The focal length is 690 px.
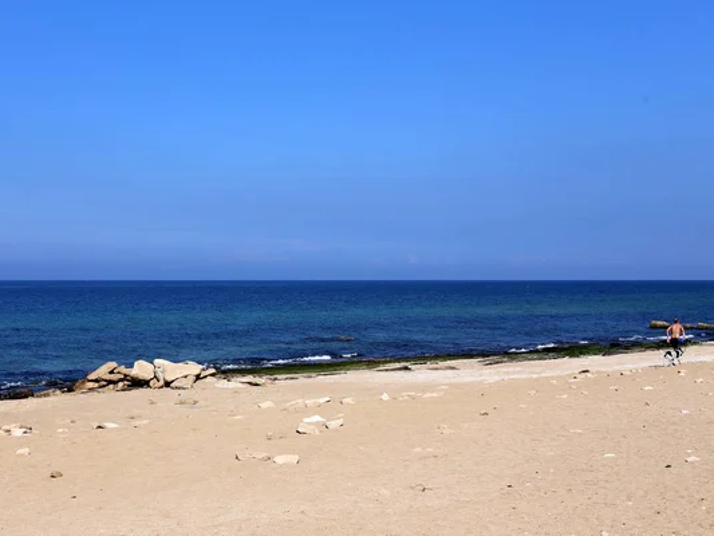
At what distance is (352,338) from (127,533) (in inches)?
1786

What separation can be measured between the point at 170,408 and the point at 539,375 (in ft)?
45.5

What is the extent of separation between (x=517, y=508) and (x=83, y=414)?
50.8ft

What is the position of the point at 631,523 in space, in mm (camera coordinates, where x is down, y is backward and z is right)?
(2834, -7736, 3048)

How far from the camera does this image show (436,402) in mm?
17296

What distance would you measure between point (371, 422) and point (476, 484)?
5276 mm

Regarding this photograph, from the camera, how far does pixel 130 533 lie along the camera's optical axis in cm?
844

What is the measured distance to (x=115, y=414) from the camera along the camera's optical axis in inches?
785

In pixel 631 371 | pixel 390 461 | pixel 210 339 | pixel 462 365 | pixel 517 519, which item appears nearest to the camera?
pixel 517 519

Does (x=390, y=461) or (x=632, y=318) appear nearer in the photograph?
(x=390, y=461)

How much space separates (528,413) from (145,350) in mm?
35653

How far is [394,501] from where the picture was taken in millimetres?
9172

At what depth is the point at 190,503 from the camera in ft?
31.7

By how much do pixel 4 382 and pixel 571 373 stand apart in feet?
82.6

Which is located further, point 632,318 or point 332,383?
point 632,318

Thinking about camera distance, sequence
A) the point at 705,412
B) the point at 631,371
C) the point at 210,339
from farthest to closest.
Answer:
the point at 210,339 → the point at 631,371 → the point at 705,412

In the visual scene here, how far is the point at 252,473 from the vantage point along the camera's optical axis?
11078 millimetres

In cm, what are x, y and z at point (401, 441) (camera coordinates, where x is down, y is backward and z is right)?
(324, -1294, 82)

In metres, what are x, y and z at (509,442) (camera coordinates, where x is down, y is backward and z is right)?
(3.08, -12.23, 2.69)

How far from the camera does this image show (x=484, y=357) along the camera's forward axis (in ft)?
129

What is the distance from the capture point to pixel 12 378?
33.4 meters

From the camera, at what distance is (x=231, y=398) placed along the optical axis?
21.9m

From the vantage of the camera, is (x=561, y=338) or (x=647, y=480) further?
(x=561, y=338)
